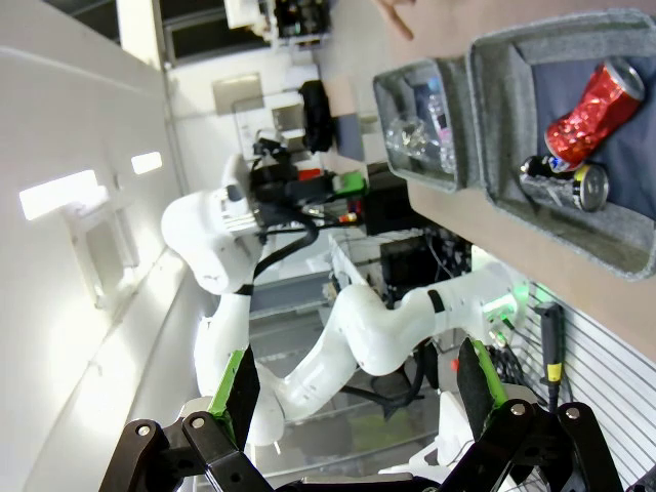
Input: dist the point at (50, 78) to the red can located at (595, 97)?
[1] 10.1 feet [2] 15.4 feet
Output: 1
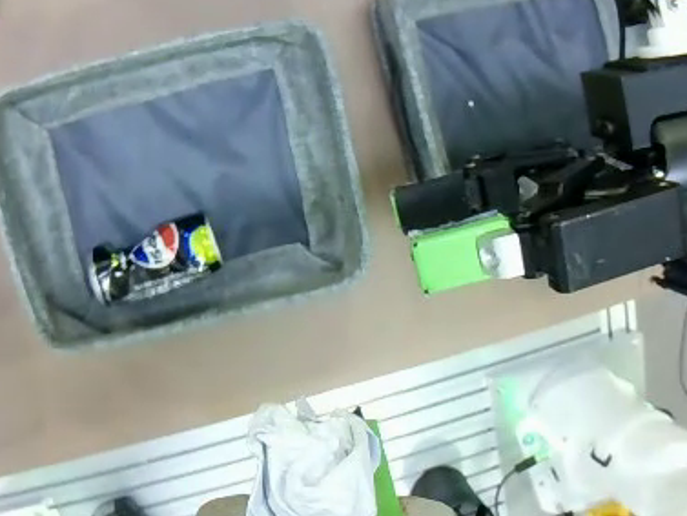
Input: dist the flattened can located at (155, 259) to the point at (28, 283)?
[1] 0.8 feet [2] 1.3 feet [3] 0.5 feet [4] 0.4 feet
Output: 4
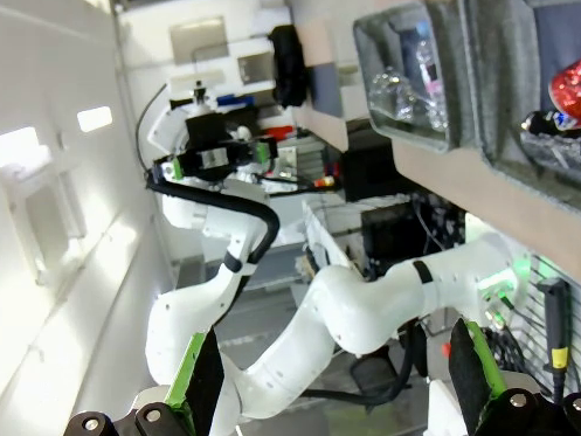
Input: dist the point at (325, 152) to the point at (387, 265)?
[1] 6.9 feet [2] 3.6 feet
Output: 2
